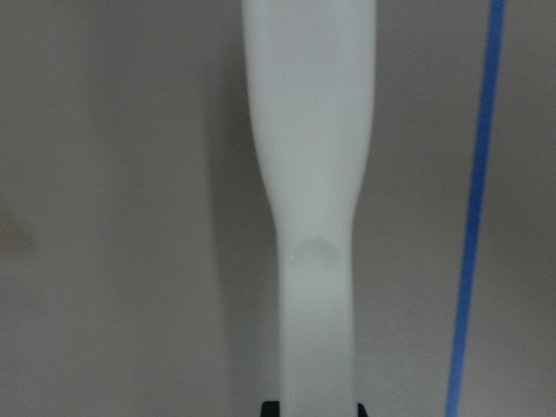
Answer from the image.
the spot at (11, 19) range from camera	278 millimeters
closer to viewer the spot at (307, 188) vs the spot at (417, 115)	the spot at (307, 188)
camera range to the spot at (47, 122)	292 millimeters
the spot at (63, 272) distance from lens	317 millimeters
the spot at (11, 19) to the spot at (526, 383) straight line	475 millimeters
